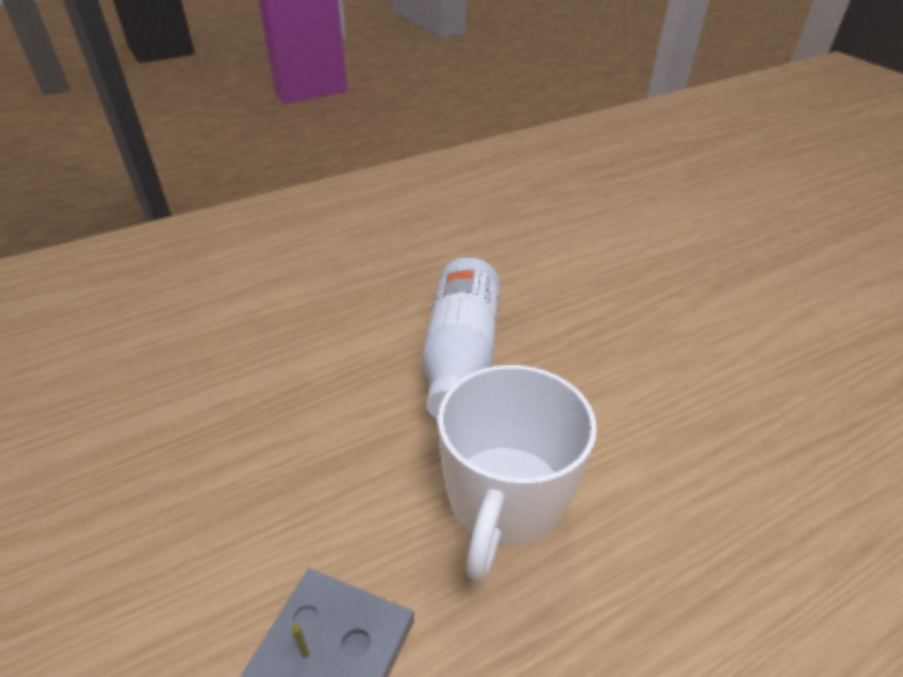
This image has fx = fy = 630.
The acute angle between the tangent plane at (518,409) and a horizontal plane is 85°.
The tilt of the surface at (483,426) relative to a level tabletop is 83°.
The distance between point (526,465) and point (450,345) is 9.3 centimetres.
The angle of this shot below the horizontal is 41°.
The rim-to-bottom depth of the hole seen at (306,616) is 0.3 centimetres.
